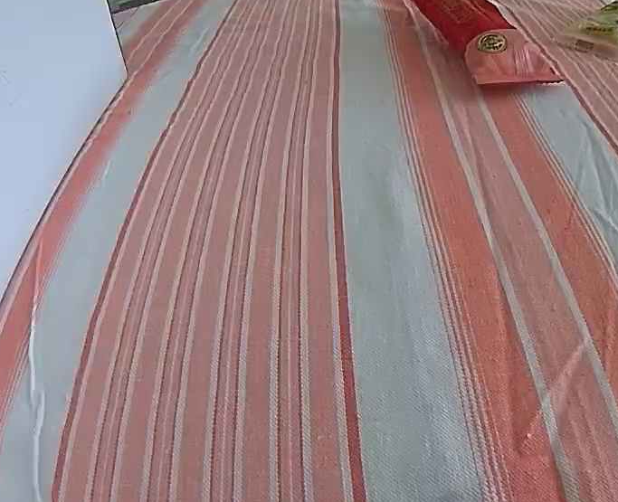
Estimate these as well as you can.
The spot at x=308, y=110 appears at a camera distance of 9.8 inches.
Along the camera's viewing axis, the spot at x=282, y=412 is 5.3 inches out.
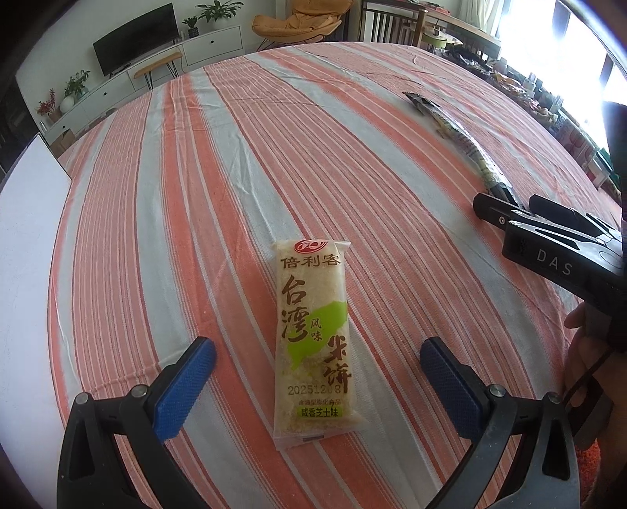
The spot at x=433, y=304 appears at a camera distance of 4.8 inches.
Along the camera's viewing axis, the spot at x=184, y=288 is 4.9 inches out.
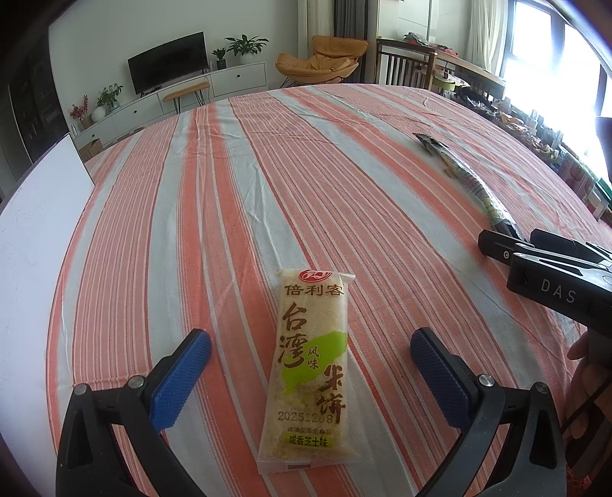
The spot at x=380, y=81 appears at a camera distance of 68.4 inches.
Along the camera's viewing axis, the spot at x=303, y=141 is 9.4 inches out.
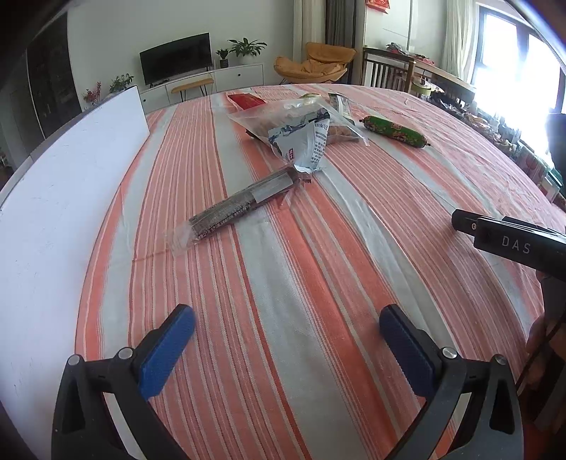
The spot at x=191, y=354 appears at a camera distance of 3.9 inches.
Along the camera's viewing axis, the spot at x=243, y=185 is 7.3 inches out.
